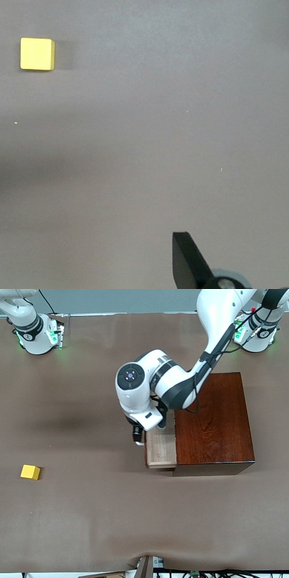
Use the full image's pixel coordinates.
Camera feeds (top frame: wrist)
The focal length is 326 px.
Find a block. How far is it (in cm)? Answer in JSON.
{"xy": [37, 53], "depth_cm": 52.2}
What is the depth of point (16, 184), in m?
0.612
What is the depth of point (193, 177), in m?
0.606
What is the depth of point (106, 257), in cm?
63.4
